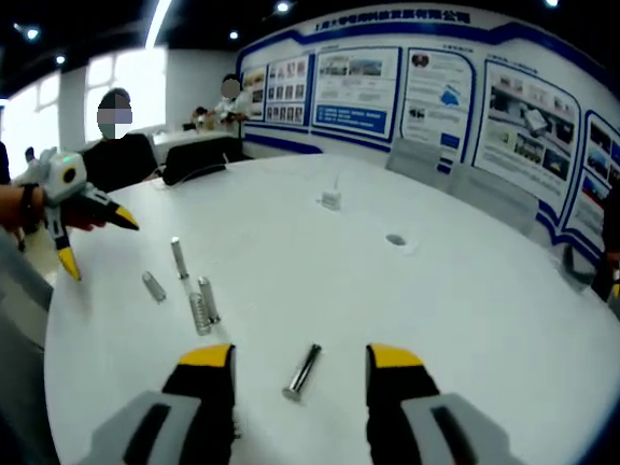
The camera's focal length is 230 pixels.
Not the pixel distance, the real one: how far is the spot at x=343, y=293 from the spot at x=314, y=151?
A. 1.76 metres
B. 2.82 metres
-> B
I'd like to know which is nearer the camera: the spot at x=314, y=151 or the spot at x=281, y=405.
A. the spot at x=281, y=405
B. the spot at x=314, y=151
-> A
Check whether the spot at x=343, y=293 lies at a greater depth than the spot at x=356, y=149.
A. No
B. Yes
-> A
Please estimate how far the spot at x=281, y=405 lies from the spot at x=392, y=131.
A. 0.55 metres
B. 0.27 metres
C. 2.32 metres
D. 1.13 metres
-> C
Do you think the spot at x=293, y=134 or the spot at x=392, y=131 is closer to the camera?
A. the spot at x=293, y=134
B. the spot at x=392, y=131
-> B
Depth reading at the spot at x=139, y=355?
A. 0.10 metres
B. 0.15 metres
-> B
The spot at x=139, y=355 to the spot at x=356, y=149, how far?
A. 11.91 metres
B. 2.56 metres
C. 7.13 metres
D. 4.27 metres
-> B
